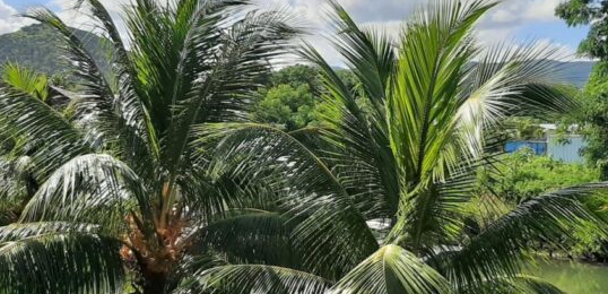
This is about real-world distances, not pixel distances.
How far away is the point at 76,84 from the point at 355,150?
2992 mm

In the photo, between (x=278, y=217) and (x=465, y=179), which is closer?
(x=465, y=179)

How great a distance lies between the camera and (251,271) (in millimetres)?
4712

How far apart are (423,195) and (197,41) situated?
8.79 feet

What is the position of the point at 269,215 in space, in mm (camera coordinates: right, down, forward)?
(-297, 588, 5779)

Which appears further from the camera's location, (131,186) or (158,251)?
(158,251)

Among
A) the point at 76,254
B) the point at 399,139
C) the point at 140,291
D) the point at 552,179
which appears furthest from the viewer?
the point at 552,179

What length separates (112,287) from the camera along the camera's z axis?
19.6 feet

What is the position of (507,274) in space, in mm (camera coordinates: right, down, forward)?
(1430, 892, 4707)

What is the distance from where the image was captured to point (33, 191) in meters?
8.83

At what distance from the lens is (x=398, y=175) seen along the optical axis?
15.8 ft

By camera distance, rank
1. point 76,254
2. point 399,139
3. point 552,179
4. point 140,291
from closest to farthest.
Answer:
point 399,139 < point 76,254 < point 140,291 < point 552,179

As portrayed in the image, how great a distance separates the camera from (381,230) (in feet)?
17.0

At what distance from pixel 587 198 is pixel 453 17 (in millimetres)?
1549

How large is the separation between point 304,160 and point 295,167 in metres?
0.09

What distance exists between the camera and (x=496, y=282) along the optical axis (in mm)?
4823

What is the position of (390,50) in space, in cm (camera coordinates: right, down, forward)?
(68, -76, 529)

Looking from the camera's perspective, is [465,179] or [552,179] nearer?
[465,179]

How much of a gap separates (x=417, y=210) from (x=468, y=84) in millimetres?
1096

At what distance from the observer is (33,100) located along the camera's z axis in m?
6.36

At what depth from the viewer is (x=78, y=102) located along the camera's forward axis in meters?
6.48

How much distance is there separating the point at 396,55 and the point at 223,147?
1.56 meters

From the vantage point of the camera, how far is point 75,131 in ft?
20.6
